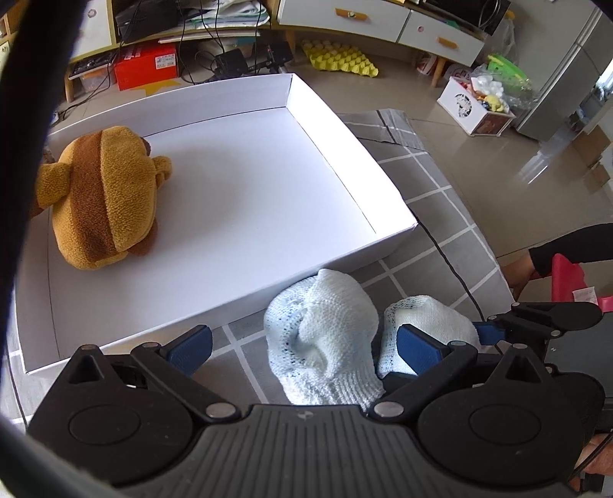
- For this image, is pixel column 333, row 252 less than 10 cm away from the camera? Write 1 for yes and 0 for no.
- 0
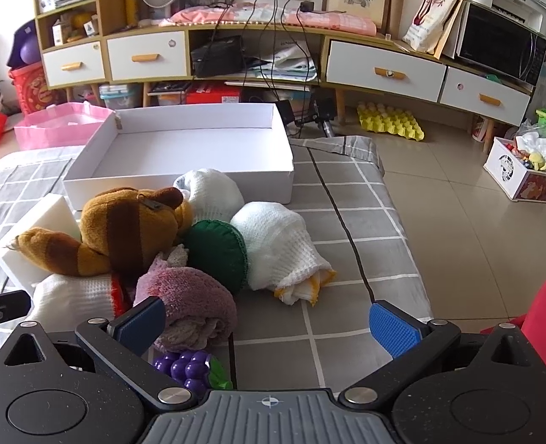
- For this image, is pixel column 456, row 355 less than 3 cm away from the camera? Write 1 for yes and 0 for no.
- 0
